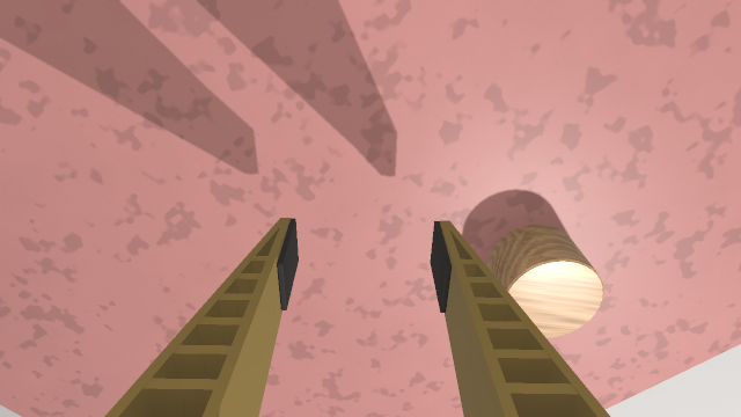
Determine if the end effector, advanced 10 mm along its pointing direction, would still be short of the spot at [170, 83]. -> yes
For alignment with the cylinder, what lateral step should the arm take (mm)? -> 70 mm to the right
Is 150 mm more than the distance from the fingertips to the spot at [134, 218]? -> yes
